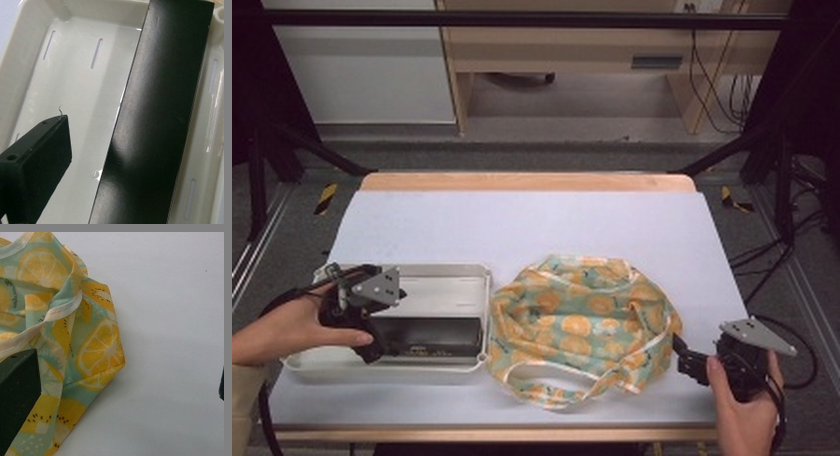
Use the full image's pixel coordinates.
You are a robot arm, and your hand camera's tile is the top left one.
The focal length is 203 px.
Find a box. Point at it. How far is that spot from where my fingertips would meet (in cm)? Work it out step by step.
Where the fingertips would meet: pixel (153, 125), depth ~ 11.4 cm
Box: pixel (158, 116), depth ~ 13.8 cm
Forward = object depth - fingertip depth = 13.8 - 11.4 = 2.4 cm
Right of the fingertips ~ 0.5 cm
Down from the fingertips ~ -0.5 cm
Total distance = sqrt(forward**2 + right**2 + down**2) = sqrt(2.4**2 + 0.5**2 + (-0.5)**2) = 2.5 cm
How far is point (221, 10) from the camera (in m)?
0.169
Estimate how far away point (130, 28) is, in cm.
21.1
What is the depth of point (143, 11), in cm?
18.8
